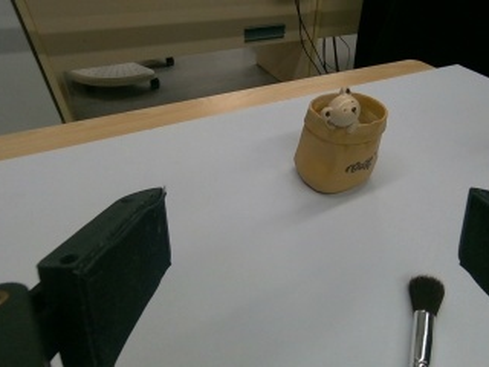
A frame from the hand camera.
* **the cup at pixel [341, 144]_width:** 7.7 cm
